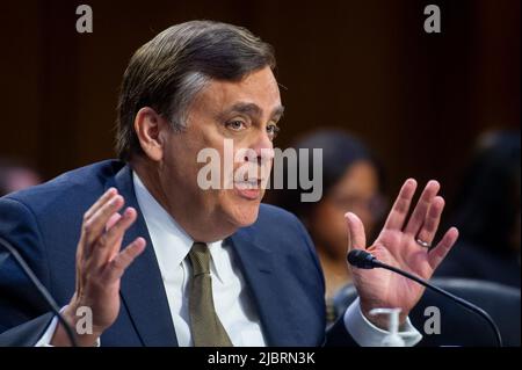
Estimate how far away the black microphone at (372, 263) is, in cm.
466.4
